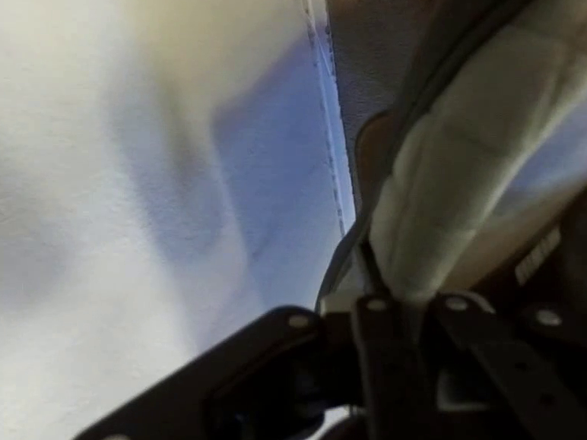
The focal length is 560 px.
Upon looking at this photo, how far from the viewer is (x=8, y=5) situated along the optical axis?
0.407 m

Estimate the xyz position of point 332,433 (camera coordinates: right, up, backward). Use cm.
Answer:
(0.6, -3.5, -9.1)

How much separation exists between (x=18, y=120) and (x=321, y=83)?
2.557 ft

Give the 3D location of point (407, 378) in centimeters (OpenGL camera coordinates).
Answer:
(1.9, -2.7, -9.5)

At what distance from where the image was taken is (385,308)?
12.7cm

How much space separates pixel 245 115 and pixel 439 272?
68.7 centimetres

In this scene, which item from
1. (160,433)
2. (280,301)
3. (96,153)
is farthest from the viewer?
(280,301)

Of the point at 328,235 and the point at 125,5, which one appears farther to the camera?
the point at 328,235

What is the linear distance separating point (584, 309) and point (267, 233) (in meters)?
0.700

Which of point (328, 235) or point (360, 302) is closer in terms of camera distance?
point (360, 302)

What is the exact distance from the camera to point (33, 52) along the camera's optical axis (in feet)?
1.402

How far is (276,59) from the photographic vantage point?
904mm

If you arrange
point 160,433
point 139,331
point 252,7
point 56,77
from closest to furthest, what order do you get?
1. point 160,433
2. point 56,77
3. point 139,331
4. point 252,7

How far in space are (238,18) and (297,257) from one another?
41.8cm

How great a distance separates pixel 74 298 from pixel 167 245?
0.143 meters

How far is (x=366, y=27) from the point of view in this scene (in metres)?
1.100

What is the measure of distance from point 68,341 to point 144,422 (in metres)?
0.417

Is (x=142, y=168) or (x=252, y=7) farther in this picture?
(x=252, y=7)

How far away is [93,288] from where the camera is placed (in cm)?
49.6

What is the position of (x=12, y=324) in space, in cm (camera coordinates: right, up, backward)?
(-21.0, -7.8, -41.5)

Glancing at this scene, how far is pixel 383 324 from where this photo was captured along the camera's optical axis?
0.119 meters

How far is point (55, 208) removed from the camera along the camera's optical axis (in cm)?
45.3

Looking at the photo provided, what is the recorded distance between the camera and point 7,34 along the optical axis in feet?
1.331
